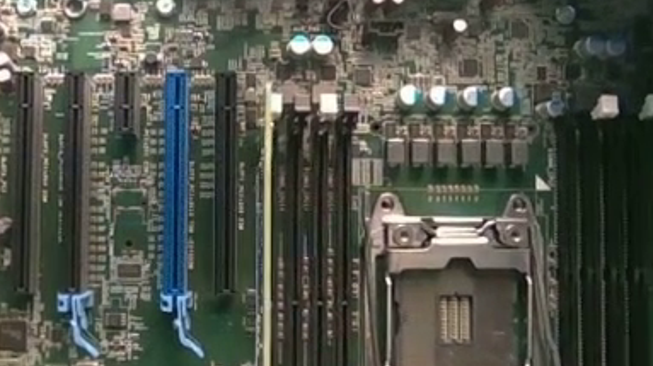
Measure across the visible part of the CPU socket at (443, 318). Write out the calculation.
Real size ~ 7.2 cm
Endpoints: (363, 321), (532, 316)
Size in pixels = sqrt((532 - 363)**2 + (321 - 316)**2) = 169 px
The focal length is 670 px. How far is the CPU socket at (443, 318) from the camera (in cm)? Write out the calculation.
Depth = focal length * real size / size in pixels = 670 * 7.2 / 169 = 28.5 cm
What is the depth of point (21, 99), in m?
0.27
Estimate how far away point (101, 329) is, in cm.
27.6
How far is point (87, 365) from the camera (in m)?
0.27
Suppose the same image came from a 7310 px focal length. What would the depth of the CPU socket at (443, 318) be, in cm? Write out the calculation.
Depth = focal length * real size / size in pixels = 7310 * 7.2 / 169 = 311.4 cm
